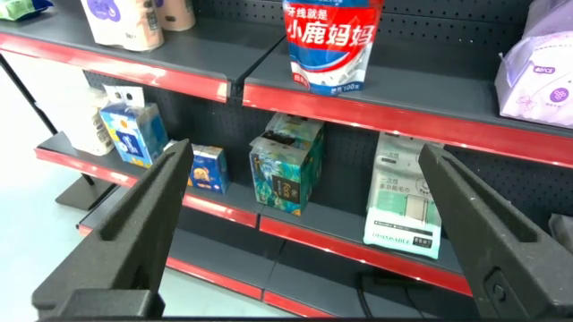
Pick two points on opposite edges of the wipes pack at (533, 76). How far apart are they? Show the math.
Real span: about 12.2 cm
Edges: (533, 35), (533, 122)
Span in pixels = 122 - 35 = 87 px
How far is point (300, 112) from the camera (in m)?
0.50
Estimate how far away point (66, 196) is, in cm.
132.4
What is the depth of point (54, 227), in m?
1.23
